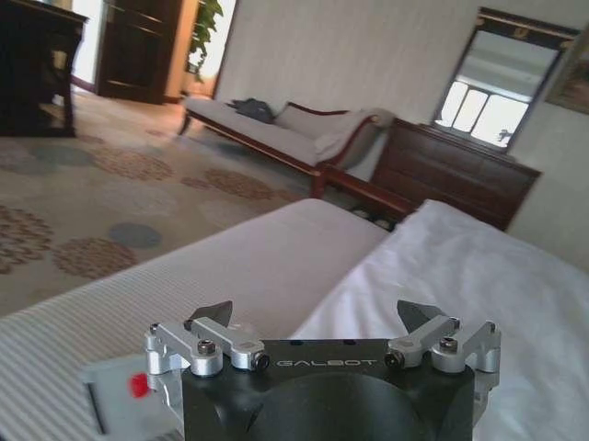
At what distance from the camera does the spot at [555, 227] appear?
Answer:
The depth is 3.08 m.
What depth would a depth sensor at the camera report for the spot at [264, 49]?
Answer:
Roughly 3.84 m.
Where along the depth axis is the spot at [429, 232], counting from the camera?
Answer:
It's about 1.15 m away.
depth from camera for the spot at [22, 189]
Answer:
Depth: 1.75 m.
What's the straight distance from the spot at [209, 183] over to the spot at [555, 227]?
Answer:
They're about 2.90 m apart.
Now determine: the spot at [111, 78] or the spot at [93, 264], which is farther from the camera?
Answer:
I think the spot at [111, 78].
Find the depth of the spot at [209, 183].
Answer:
Roughly 2.67 m from the viewpoint.
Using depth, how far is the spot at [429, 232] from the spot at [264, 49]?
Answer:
Around 3.38 m, point to point.
